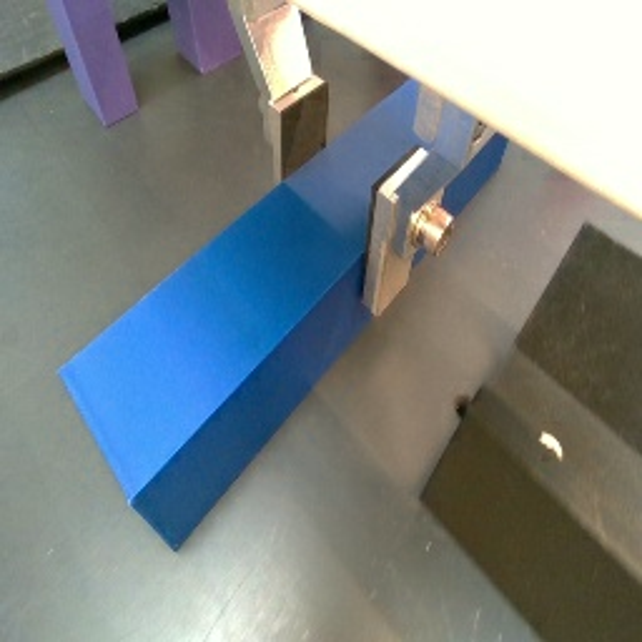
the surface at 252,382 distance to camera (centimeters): 12
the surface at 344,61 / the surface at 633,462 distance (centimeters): 22
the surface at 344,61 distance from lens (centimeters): 25
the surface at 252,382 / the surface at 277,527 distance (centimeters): 3
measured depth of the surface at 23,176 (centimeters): 20
